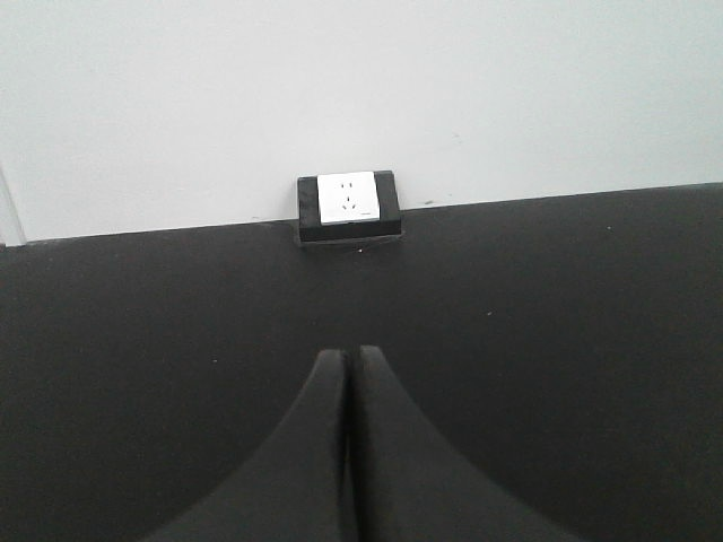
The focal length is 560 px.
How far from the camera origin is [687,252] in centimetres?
68.8

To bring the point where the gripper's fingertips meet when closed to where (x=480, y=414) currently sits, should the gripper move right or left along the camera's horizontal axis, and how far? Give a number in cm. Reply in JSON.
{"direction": "right", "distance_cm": 11.2}

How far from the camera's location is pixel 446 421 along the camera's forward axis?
463 mm

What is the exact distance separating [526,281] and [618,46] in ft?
1.260

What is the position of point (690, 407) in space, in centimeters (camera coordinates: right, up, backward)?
(28.4, -13.4, -45.8)

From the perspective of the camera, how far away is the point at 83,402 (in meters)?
0.513

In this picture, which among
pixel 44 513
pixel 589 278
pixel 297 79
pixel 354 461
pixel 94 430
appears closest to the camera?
pixel 354 461

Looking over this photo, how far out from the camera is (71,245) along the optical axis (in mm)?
823

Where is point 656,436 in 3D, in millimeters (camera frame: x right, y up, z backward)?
(241, -149, -433)

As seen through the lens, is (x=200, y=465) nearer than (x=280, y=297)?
Yes

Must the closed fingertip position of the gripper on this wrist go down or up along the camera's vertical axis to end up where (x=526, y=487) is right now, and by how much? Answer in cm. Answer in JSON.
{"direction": "down", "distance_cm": 14.5}

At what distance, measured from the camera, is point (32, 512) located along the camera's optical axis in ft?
1.341

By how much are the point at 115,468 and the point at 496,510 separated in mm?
455

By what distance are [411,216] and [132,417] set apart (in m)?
0.497

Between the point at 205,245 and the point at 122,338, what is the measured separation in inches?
8.73

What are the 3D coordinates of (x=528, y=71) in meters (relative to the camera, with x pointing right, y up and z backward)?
(0.256, 0.247, -0.787)

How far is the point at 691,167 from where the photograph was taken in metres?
0.873

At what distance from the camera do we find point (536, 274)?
2.182 ft

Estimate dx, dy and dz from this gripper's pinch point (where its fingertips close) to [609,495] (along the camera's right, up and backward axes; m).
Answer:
(0.184, -0.146, -0.271)

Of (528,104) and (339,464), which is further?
(528,104)

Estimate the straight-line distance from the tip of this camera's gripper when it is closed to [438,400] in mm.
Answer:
390

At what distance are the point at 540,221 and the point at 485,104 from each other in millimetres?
188

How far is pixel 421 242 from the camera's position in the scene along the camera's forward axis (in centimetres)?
76.5

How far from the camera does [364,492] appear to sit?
93 millimetres

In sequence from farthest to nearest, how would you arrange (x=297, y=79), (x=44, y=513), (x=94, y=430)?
1. (x=297, y=79)
2. (x=94, y=430)
3. (x=44, y=513)

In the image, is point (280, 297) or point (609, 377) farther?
point (280, 297)

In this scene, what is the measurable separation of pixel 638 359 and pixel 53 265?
2.382 feet
